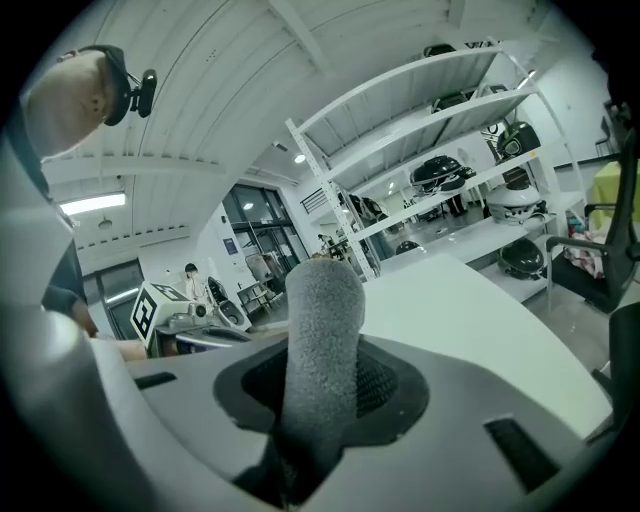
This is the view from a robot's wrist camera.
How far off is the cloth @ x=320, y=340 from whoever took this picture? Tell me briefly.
I'd say 66 mm.

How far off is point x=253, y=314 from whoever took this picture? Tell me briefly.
I'd say 3328 mm.

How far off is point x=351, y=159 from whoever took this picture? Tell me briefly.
I'd say 795 mm.

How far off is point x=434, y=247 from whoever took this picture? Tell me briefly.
I'd say 1058 mm.

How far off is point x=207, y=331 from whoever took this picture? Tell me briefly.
I'd say 172 mm.

